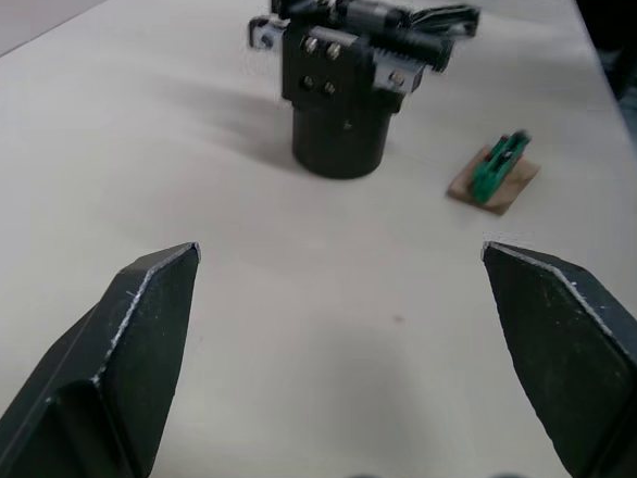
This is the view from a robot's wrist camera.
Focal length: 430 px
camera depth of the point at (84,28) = 0.307 meters
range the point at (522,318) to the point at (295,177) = 0.140 meters
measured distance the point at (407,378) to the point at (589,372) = 0.077 meters
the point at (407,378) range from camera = 0.138 meters
